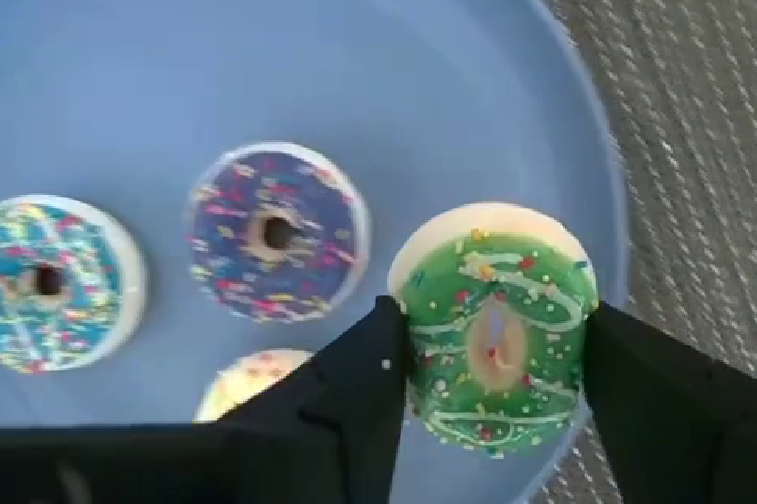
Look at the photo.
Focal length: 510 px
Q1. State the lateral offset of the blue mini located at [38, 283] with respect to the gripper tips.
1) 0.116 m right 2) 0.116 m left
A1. 2

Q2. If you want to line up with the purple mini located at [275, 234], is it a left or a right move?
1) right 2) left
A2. 2

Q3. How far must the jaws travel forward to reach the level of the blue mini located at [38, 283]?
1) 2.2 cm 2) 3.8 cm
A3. 1

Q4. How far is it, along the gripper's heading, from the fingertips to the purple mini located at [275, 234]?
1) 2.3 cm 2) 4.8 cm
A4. 1

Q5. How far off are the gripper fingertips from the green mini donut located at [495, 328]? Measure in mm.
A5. 15 mm.

